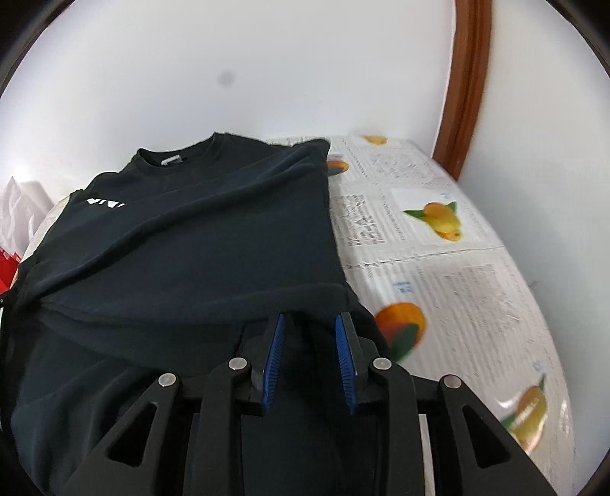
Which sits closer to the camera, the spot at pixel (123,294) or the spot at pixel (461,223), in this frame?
The spot at pixel (123,294)

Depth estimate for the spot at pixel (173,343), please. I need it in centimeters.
Roughly 14.8 centimeters

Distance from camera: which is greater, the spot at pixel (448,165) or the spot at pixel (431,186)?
The spot at pixel (448,165)

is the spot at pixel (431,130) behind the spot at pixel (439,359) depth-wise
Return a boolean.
True

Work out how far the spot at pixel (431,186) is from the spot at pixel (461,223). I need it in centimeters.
Roughly 8.1 centimeters

